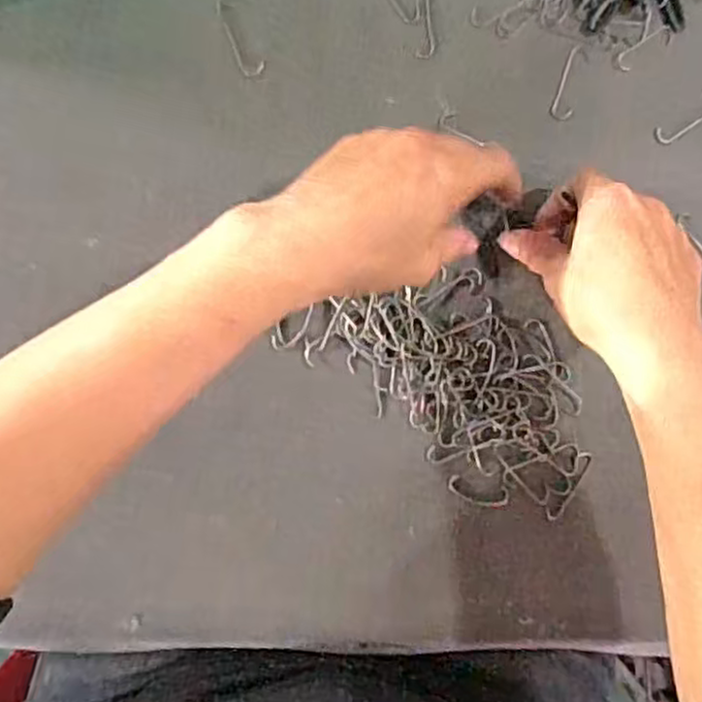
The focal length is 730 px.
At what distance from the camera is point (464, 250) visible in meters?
0.36

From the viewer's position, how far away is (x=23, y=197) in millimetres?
381

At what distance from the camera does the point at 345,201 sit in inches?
11.56

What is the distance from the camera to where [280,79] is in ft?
1.26

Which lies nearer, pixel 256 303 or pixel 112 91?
pixel 256 303

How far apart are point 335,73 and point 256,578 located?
0.27 m

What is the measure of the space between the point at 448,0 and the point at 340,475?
26.4 centimetres

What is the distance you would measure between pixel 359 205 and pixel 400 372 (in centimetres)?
11.4

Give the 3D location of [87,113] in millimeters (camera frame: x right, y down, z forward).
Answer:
(-133, -123, 383)

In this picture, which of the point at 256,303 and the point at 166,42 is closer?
the point at 256,303

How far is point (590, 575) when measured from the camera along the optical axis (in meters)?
0.39

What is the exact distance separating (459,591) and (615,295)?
0.596 ft

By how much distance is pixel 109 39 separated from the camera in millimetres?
380

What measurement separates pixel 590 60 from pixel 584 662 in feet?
1.23

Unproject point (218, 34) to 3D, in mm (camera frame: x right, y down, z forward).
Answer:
(-68, -167, 379)

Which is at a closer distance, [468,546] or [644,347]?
[644,347]

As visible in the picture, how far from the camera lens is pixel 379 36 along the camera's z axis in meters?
0.38

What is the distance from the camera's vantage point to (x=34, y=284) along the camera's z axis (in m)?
0.38

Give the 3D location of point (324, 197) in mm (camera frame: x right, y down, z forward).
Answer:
(-10, -64, 297)

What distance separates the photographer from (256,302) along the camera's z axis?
0.915 feet

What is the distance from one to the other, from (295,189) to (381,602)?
0.22 metres
